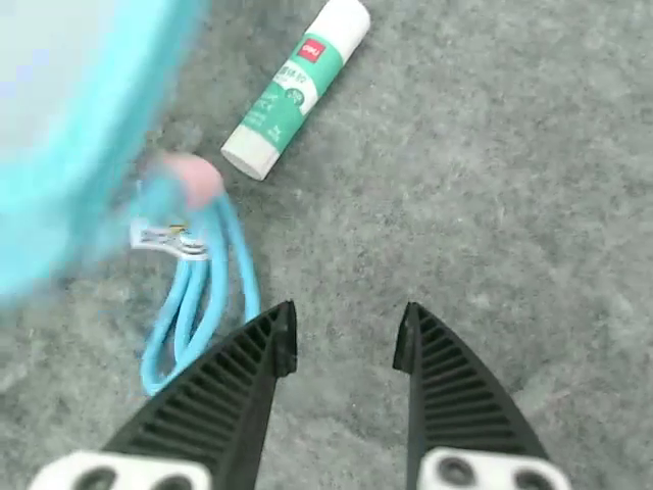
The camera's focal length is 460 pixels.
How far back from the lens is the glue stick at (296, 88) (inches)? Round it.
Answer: Around 7 in.
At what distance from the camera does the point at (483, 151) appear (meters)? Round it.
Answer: Somewhere near 0.20 m.
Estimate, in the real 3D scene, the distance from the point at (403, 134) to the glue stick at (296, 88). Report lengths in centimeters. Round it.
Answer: About 5 cm apart.
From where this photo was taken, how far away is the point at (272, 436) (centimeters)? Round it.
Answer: 17 cm or so.
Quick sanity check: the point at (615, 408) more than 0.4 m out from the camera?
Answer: no
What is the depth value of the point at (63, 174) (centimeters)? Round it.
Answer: Approximately 10 cm.
